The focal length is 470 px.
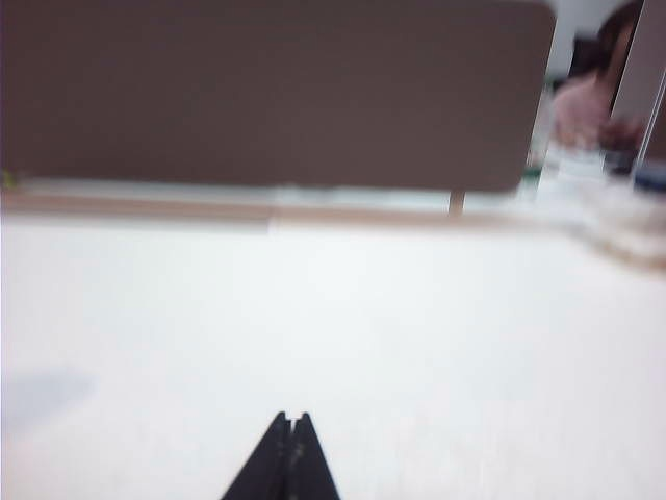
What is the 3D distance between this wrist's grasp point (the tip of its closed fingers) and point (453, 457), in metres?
0.25

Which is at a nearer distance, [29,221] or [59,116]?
[29,221]

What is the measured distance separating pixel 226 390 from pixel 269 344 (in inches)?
2.59

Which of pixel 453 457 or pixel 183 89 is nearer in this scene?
pixel 453 457

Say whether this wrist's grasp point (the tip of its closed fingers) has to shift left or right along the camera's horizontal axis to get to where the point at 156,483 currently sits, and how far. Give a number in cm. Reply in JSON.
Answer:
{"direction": "left", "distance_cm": 9.6}

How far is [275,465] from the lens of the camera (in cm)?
8.3

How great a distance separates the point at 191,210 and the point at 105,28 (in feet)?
0.91

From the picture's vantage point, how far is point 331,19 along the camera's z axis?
2.216 ft

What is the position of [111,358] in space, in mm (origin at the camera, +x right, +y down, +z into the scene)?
(-181, 88, 379)

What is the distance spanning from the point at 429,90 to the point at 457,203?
0.651 ft

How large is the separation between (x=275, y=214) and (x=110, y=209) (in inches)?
9.21

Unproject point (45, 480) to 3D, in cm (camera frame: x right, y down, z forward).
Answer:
(-16.9, 13.3, 27.1)

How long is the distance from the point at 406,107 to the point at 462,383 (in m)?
0.49

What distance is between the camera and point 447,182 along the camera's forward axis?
2.620ft

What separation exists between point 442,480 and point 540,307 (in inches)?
10.80

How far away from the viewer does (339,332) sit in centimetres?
43.5

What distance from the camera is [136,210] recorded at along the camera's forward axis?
0.69 meters

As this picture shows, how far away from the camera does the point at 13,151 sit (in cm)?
73.8

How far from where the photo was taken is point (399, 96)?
73.0 centimetres

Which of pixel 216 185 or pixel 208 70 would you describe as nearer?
pixel 208 70

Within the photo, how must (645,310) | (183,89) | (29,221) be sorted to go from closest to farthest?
(645,310) < (29,221) < (183,89)

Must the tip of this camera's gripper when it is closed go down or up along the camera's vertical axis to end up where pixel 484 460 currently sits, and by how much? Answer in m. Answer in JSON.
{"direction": "down", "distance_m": 0.100}

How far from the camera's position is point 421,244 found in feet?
2.12

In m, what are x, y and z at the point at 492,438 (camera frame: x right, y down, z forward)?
(0.105, 0.130, 0.326)

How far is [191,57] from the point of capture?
0.69 meters

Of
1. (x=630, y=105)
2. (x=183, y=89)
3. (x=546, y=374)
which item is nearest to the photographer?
(x=546, y=374)

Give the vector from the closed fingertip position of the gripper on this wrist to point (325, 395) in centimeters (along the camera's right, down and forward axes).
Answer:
(-0.1, 7.3, 25.9)
